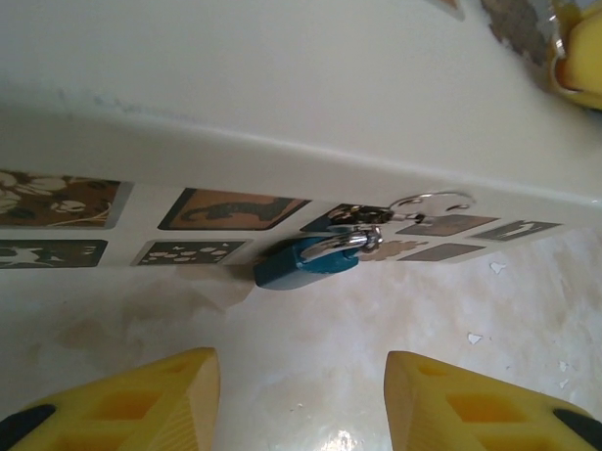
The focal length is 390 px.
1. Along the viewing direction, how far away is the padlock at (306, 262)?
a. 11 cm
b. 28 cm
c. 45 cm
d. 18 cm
a.
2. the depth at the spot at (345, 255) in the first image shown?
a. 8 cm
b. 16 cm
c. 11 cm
c.
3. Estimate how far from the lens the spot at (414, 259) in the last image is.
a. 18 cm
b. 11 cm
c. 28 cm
a.
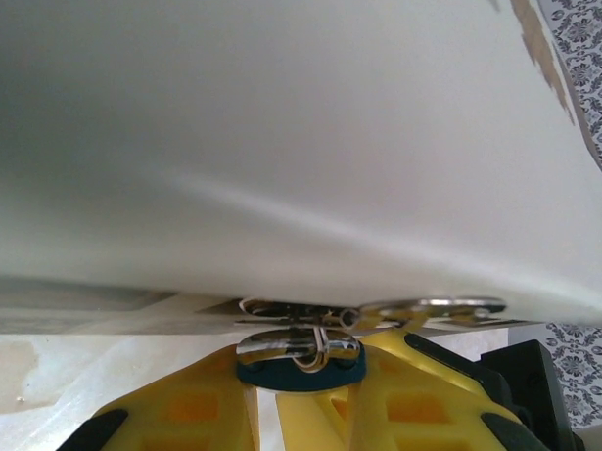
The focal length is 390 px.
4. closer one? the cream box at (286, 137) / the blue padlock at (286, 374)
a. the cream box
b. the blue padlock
a.
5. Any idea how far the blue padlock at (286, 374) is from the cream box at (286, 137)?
5 cm.
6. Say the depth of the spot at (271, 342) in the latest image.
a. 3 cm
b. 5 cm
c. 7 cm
c.
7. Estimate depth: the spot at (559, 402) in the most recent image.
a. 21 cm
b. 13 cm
b.
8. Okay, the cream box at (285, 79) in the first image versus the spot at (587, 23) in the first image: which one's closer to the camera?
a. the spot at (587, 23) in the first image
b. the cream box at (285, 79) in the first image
b.
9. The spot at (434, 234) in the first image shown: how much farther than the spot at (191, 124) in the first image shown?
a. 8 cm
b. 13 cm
a.
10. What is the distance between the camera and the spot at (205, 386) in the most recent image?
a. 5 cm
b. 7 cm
b.
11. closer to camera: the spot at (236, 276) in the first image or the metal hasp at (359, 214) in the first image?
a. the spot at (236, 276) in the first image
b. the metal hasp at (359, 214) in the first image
b.
